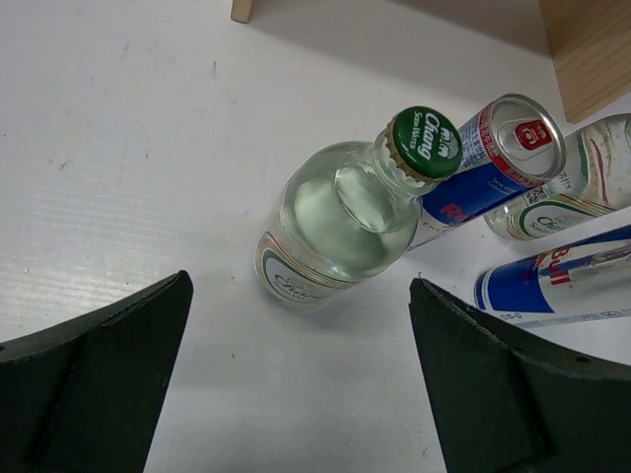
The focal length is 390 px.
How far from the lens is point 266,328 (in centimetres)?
25.6

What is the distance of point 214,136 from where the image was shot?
0.286 meters

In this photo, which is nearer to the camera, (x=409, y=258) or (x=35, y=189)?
(x=35, y=189)

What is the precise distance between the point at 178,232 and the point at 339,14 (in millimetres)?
266

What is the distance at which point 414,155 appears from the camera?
0.125 metres

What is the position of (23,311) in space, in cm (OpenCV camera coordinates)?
(-16.4, 4.1, 21.5)

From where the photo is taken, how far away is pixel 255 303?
0.851ft

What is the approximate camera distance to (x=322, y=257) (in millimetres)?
171

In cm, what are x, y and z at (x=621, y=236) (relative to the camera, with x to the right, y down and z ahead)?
(17.7, -0.1, 22.0)

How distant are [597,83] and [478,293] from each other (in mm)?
287

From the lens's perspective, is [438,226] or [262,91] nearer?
[438,226]

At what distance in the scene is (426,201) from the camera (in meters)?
0.247

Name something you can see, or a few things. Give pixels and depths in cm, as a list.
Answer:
- green-capped bottle [340, 212]: 15.6 cm

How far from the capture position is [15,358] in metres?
0.069

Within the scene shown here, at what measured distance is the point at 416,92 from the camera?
37.1cm

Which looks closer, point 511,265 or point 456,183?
point 456,183

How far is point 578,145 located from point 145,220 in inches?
11.93

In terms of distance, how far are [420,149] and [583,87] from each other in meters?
0.423
